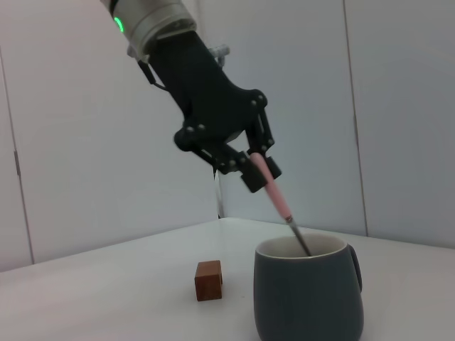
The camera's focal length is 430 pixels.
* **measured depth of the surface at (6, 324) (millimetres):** 493
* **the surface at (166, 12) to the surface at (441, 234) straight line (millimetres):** 484
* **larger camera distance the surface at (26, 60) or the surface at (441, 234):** surface at (26, 60)
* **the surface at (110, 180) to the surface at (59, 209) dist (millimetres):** 110
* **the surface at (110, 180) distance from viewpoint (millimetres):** 872
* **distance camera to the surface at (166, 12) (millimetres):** 345
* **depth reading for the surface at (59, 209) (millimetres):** 819
